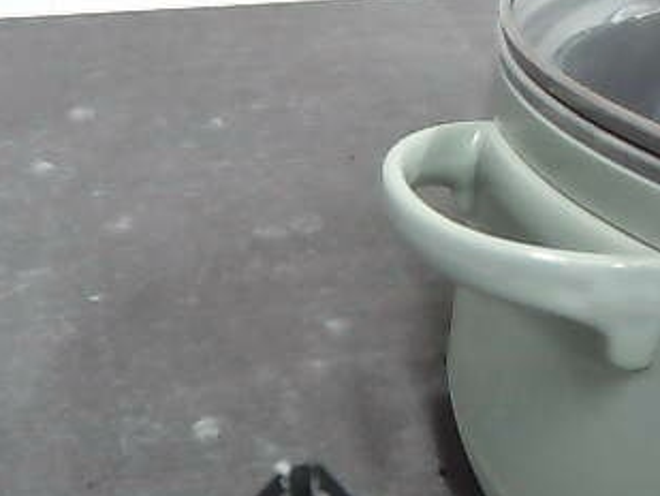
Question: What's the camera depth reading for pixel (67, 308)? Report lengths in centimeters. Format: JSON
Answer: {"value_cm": 38.5}

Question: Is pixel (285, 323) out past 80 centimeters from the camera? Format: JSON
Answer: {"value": false}

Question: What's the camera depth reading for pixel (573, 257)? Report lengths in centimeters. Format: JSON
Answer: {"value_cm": 18.4}

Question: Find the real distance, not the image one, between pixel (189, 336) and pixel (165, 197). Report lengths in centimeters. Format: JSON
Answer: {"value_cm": 11.8}

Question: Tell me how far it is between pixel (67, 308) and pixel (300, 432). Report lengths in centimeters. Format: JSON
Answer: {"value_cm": 12.1}

